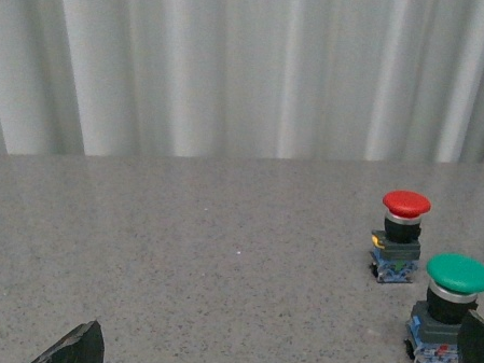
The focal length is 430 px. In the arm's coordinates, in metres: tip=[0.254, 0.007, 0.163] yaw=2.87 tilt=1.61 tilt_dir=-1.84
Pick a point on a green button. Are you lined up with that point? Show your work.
Green button: pixel (457, 273)
Going straight down, the gripper lands: below the picture
Error right in the picture ≈ 0.131 m
Error up in the picture ≈ 0.143 m
Picture right, in the arm's axes = (cos(yaw), sin(yaw)) = (cos(2.87), sin(2.87)) = (-0.963, 0.268)
Picture up, in the arm's axes = (-sin(yaw), cos(yaw)) = (-0.268, -0.963)
Move = error right × picture right + error up × picture up = 0.131 × (-0.963, 0.268) + 0.143 × (-0.268, -0.963) = (-0.164, -0.103) m
New position = tip + move = (0.254, 0.007) + (-0.164, -0.103) = (0.090, -0.096) m
Distance to move = √((-0.164)² + (-0.103)²) = 0.194 m
Lined up (within 0.02 m)? 0.194 ≥ 0.02, so no
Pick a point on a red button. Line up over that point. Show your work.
Red button: pixel (404, 203)
Going straight down, the gripper lands: below the picture
Error right in the picture ≈ 0.135 m
Error up in the picture ≈ 0.248 m
Picture right, in the arm's axes = (cos(yaw), sin(yaw)) = (cos(2.87), sin(2.87)) = (-0.963, 0.268)
Picture up, in the arm's axes = (-sin(yaw), cos(yaw)) = (-0.268, -0.963)
Move = error right × picture right + error up × picture up = 0.135 × (-0.963, 0.268) + 0.248 × (-0.268, -0.963) = (-0.196, -0.203) m
New position = tip + move = (0.254, 0.007) + (-0.196, -0.203) = (0.058, -0.196) m
Distance to move = √((-0.196)² + (-0.203)²) = 0.282 m
Lined up before moving (within 0.02 m)? 0.282 ≥ 0.02, so no
